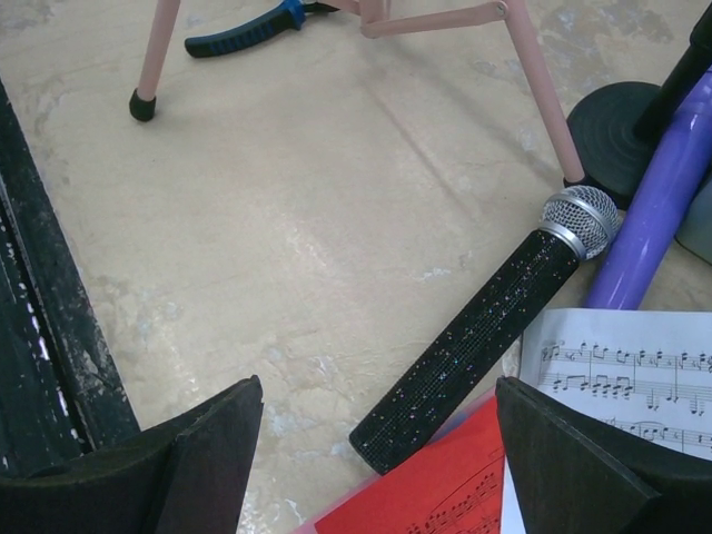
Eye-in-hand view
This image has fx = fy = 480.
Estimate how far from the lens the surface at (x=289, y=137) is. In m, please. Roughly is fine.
0.41 m, roughly.
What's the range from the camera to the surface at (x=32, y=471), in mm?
I'd estimate 335 mm.
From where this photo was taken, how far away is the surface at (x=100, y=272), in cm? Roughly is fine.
Depth: 39 cm.
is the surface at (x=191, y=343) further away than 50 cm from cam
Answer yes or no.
no
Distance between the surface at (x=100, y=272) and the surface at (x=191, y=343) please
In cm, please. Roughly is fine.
Approximately 10 cm.
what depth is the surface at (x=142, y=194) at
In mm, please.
It's 405 mm away.
